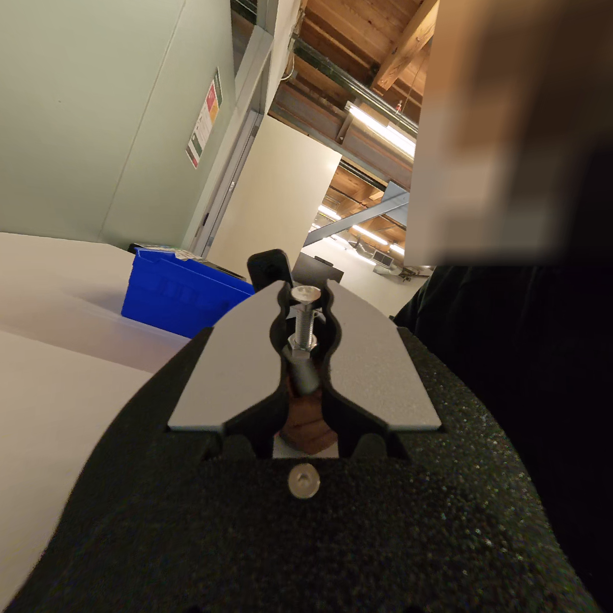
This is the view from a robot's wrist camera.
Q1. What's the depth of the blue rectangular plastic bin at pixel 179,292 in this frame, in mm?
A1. Its depth is about 380 mm.

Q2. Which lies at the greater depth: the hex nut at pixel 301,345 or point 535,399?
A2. The more distant is point 535,399.

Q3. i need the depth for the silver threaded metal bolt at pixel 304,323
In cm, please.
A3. That's 13.9 cm.

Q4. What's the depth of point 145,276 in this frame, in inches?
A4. The depth is 14.4 in.

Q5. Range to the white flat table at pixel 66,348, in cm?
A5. Roughly 24.9 cm from the viewpoint.

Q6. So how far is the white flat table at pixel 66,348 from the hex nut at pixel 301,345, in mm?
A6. Straight line: 251 mm.

